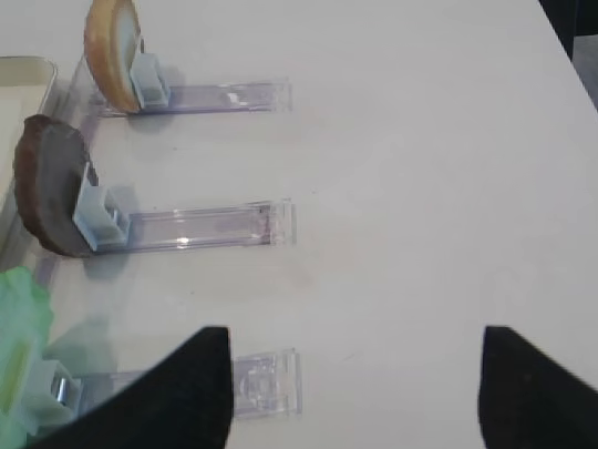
[request] Distance of the spare patty at <49, 189> from the gripper fingertips in cm? Digits only.
[reply] 28.1
